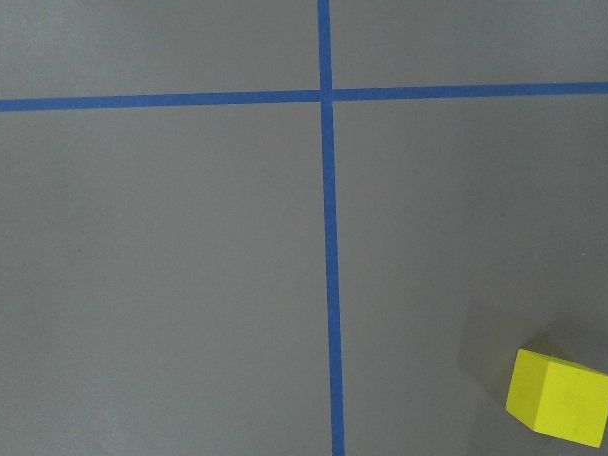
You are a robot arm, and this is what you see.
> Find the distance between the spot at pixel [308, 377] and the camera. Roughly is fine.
38 cm
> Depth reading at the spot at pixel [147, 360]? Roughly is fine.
38 cm
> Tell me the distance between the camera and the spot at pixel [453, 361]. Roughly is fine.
38 cm
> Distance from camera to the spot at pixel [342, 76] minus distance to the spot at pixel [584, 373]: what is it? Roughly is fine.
6 cm
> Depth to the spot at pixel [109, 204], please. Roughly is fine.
39 cm
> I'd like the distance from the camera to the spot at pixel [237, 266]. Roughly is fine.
38 cm
